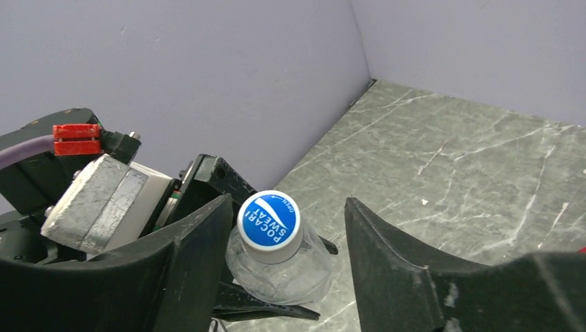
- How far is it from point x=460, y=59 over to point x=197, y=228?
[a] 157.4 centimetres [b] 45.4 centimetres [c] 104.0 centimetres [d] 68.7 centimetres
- [d]
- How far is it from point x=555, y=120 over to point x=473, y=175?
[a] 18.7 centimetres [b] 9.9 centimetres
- [a]
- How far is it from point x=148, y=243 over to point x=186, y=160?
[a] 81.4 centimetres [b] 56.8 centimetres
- [b]
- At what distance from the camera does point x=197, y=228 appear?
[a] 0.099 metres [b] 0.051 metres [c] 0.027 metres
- [a]
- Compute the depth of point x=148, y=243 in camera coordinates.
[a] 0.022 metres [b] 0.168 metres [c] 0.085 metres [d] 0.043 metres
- [c]
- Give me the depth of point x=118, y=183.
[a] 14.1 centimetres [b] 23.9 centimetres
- [a]
